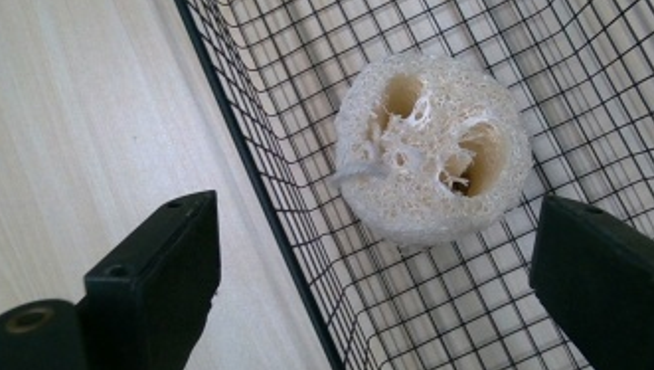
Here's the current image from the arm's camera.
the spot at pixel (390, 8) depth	21.6 centimeters.
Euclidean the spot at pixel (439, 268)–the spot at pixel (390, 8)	13.1 centimeters.
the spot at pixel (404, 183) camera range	12.4 centimeters.
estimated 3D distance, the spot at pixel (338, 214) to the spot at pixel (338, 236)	1.1 centimeters.
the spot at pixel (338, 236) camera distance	21.1 centimeters.
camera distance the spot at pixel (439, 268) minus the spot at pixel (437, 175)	7.8 centimeters.
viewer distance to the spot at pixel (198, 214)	8.7 centimeters.
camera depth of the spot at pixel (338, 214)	21.1 centimeters.
